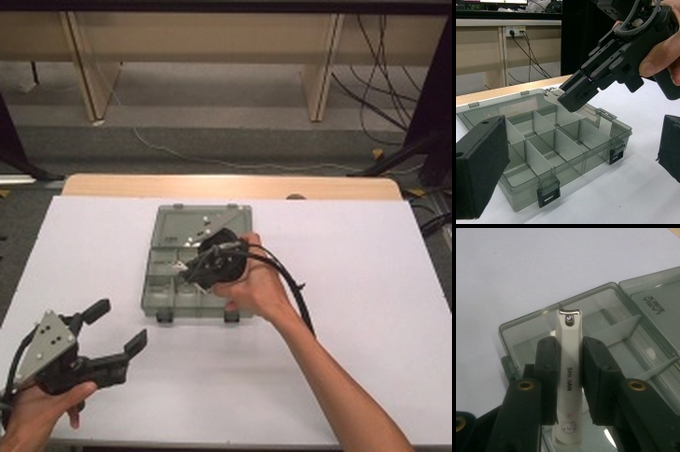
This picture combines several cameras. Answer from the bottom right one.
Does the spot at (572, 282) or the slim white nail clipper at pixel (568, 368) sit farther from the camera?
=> Looking at the spot at (572, 282) and the slim white nail clipper at pixel (568, 368), the one further back is the spot at (572, 282).
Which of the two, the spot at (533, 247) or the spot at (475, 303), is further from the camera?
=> Between the spot at (533, 247) and the spot at (475, 303), the greater distance from the camera belongs to the spot at (533, 247).
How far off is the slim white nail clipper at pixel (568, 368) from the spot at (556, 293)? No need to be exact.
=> The distance of the spot at (556, 293) from the slim white nail clipper at pixel (568, 368) is about 19 centimeters.
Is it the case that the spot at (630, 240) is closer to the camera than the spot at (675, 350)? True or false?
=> false
